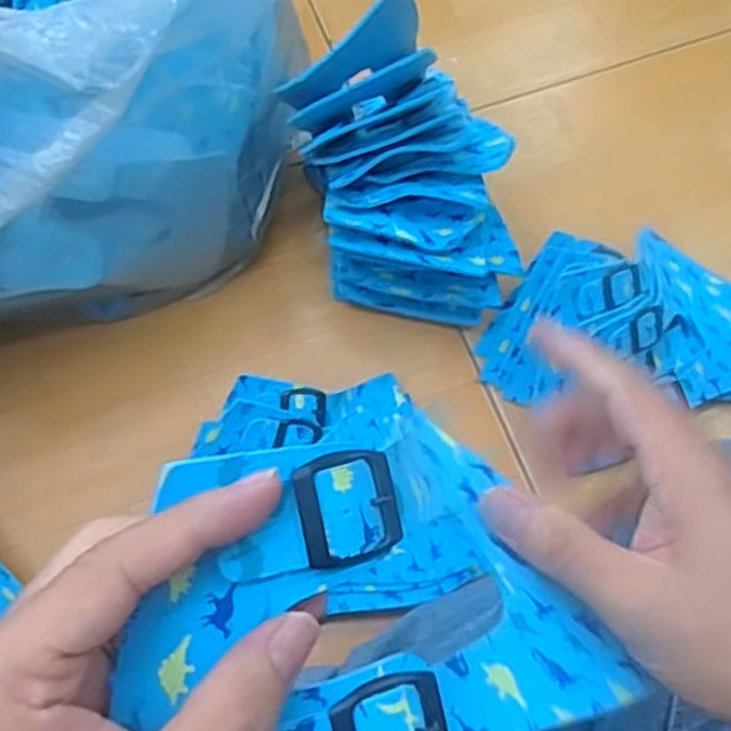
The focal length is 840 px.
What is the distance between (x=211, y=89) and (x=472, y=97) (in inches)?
11.71

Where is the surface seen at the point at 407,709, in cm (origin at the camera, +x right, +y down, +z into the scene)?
(1.1, 9.1, 22.3)

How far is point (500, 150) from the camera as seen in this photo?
1.867ft

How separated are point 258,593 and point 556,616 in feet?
0.35

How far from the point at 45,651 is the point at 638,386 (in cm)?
19.2

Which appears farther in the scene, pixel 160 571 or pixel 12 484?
pixel 12 484

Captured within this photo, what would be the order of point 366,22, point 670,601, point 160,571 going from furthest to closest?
point 366,22 → point 670,601 → point 160,571

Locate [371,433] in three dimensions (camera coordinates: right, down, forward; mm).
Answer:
(4, 47, 578)

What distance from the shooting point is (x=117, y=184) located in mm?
548

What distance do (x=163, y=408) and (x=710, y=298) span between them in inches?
16.92

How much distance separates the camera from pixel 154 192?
0.56 metres

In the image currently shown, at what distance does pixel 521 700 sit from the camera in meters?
0.24

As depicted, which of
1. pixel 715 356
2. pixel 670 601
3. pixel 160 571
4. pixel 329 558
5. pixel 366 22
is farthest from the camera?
pixel 715 356

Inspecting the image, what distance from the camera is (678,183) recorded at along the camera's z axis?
727 millimetres

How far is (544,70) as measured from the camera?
0.78 metres

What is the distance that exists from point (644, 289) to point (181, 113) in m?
0.35

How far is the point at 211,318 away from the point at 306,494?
0.48 metres

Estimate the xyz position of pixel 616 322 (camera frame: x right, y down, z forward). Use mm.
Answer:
(174, -30, 580)

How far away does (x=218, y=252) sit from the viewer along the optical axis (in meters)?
0.64

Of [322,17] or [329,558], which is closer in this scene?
[329,558]

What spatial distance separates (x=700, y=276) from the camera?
0.65 m

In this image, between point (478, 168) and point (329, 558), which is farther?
point (478, 168)

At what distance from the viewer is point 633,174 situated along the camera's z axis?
74.3cm
